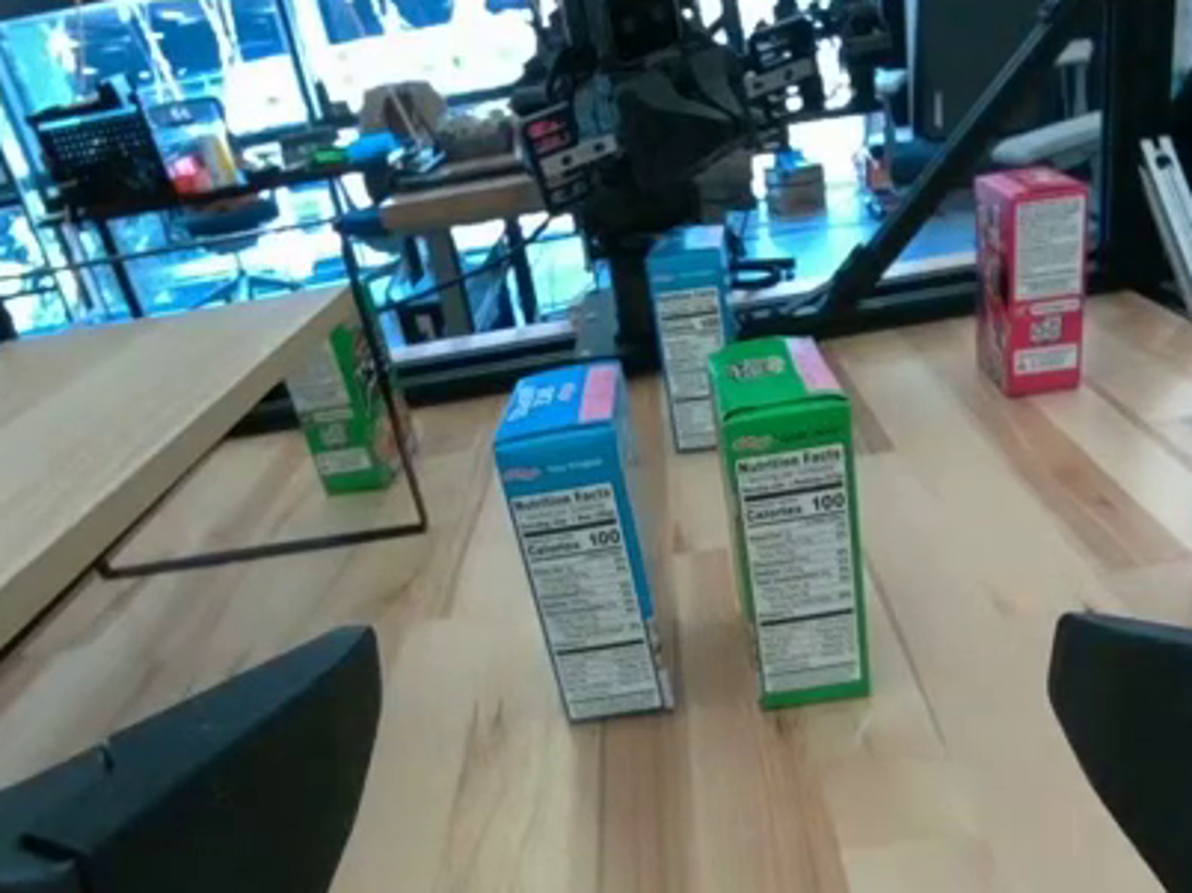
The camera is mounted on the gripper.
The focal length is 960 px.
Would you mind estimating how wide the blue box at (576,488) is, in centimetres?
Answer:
5 cm
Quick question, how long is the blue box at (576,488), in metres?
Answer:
0.14 m
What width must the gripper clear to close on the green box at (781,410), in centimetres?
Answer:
4 cm
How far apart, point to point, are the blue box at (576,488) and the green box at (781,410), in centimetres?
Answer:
8 cm
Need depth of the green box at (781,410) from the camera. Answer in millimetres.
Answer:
326 mm
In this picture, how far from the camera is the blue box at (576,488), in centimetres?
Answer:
34 cm
